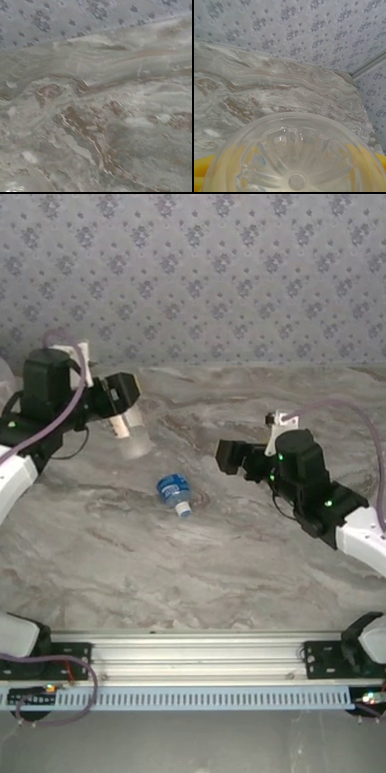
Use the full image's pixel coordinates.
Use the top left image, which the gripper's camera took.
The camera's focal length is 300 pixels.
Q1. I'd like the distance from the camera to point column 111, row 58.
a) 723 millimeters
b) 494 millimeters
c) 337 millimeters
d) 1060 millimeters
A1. b

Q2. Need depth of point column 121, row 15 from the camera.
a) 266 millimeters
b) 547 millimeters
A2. b

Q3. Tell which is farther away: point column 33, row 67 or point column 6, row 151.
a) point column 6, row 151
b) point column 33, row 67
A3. b

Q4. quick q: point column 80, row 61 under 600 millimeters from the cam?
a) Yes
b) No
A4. a

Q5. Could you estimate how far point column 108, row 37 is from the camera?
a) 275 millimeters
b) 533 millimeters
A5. b

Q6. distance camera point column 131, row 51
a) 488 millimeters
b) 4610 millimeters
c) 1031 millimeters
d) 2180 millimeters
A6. a

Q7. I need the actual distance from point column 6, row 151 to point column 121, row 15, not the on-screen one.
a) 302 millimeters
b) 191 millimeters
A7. a

